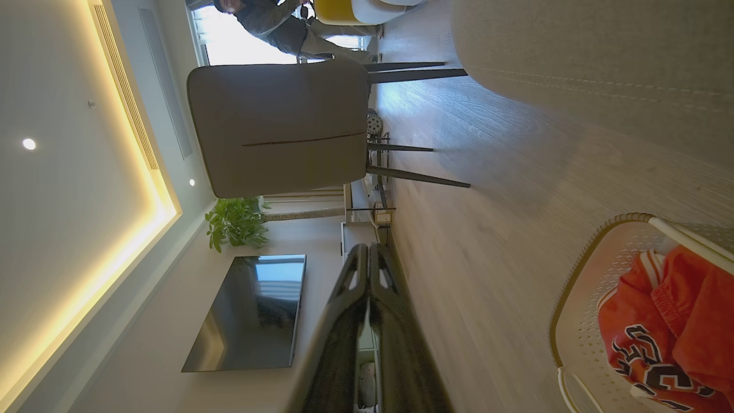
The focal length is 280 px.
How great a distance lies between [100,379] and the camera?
2.069 metres

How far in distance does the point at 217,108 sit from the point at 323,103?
0.985 ft

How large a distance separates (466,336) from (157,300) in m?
2.960

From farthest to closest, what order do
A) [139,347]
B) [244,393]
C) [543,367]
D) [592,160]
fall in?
[139,347] → [244,393] → [543,367] → [592,160]

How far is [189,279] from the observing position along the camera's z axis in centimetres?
297.2

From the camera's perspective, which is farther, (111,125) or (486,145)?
(111,125)

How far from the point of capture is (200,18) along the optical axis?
3217mm

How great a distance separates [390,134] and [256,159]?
2212mm

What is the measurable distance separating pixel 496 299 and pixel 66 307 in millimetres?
3098

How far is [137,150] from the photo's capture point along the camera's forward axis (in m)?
2.954

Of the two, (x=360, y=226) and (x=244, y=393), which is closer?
(x=244, y=393)

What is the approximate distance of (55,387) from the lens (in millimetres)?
1863

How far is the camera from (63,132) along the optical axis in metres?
2.139

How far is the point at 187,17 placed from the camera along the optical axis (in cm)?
303.1

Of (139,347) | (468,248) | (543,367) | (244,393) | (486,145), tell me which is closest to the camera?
(543,367)

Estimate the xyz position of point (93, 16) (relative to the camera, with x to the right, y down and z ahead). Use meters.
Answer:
(-2.392, -1.663, 2.329)

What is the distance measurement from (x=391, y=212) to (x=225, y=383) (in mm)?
1929

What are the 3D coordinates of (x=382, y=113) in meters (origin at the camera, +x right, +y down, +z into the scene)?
(0.201, -1.105, 3.378)

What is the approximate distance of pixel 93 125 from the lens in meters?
2.417

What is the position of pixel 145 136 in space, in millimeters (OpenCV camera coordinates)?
(-2298, -726, 2894)

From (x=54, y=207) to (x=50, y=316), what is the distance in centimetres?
82.5

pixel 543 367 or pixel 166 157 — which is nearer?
pixel 543 367

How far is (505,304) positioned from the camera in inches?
33.59
